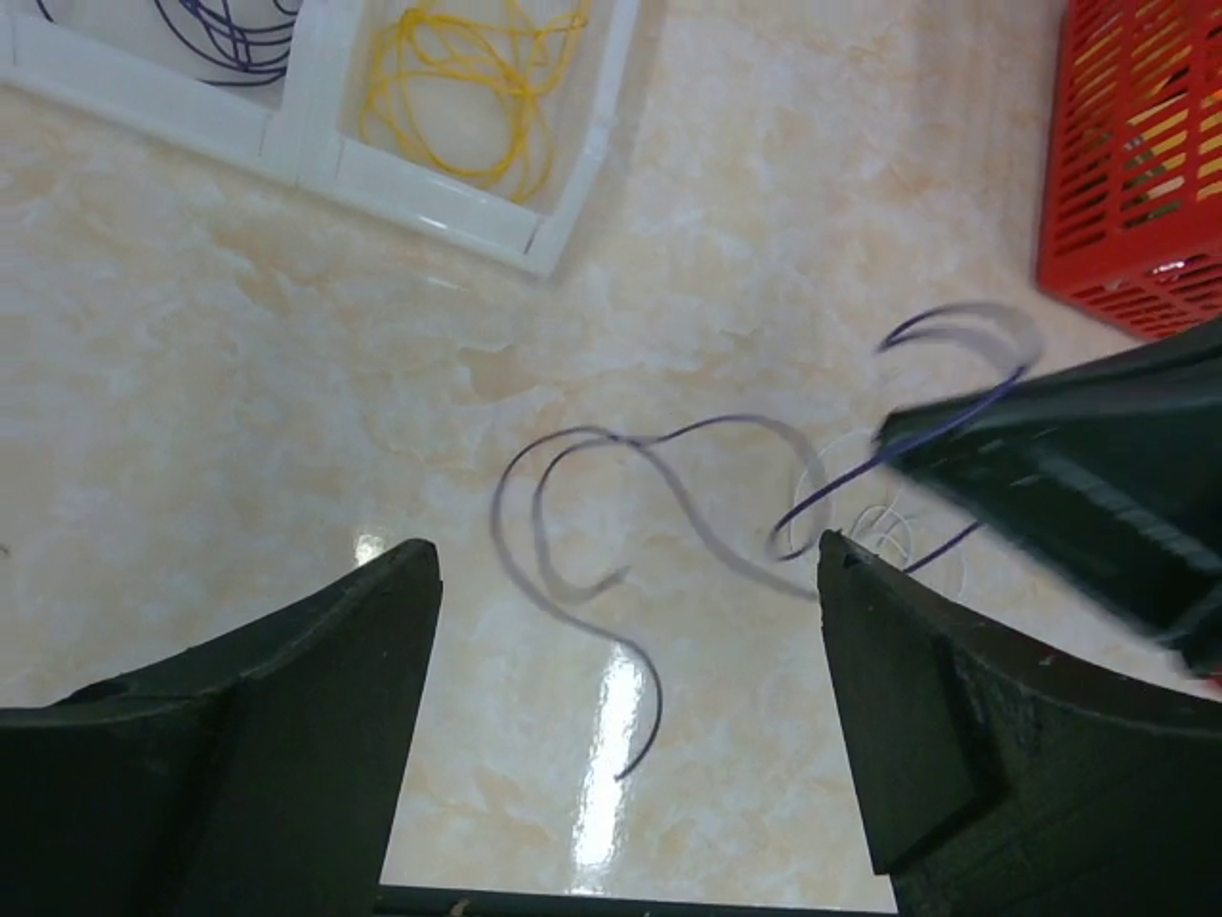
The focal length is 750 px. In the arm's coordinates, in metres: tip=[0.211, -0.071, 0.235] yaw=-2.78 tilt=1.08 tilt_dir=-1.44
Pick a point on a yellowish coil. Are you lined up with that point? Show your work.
Yellowish coil: at (520, 71)
Spot straight below the gripper: (449, 570)
Offset right in the image ≈ 0.027 m
Offset up in the image ≈ 0.263 m
Image right, in the arm's axes = (cos(yaw), sin(yaw)) = (cos(-2.78), sin(-2.78)) = (-0.935, -0.354)
Image up, in the arm's axes = (-sin(yaw), cos(yaw)) = (0.354, -0.935)
Move = offset right × image right + offset up × image up = 0.027 × (-0.935, -0.354) + 0.263 × (0.354, -0.935) = (0.068, -0.255) m
New position = tip + move = (0.211, -0.071) + (0.068, -0.255) = (0.279, -0.326) m
Distance to move = √(0.068² + (-0.255)²) = 0.264 m
Lined up (within 0.02 m)? 0.264 ≥ 0.02, so no
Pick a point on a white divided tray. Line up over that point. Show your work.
White divided tray: at (107, 58)
Spot straight below the gripper: (449, 570)
Offset right in the image ≈ -0.147 m
Offset up in the image ≈ 0.198 m
Image right, in the arm's axes = (cos(yaw), sin(yaw)) = (cos(-2.78), sin(-2.78)) = (-0.935, -0.354)
Image up, in the arm's axes = (-sin(yaw), cos(yaw)) = (0.354, -0.935)
Move = offset right × image right + offset up × image up = -0.147 × (-0.935, -0.354) + 0.198 × (0.354, -0.935) = (0.208, -0.133) m
New position = tip + move = (0.211, -0.071) + (0.208, -0.133) = (0.419, -0.204) m
Distance to move = √(0.208² + (-0.133)²) = 0.247 m
Already lined up (within 0.02 m)? 0.247 ≥ 0.02, so no
